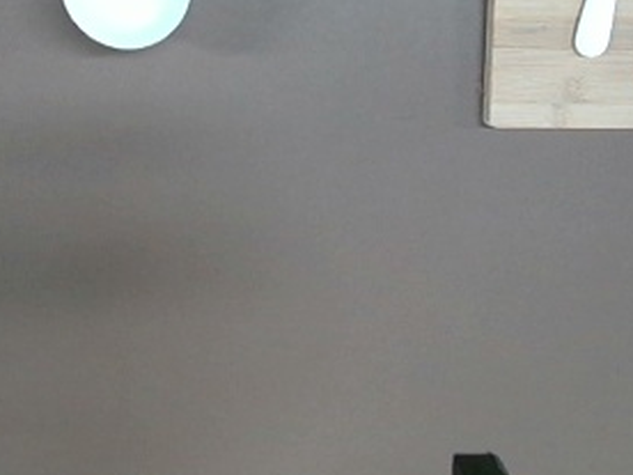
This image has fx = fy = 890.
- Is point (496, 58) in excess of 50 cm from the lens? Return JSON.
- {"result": true}
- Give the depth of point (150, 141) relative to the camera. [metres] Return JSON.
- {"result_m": 0.602}
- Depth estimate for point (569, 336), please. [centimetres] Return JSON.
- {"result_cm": 66.5}
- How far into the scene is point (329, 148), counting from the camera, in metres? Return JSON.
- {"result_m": 0.615}
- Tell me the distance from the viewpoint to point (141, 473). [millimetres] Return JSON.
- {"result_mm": 662}
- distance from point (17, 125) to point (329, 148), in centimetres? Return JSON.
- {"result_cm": 21.5}
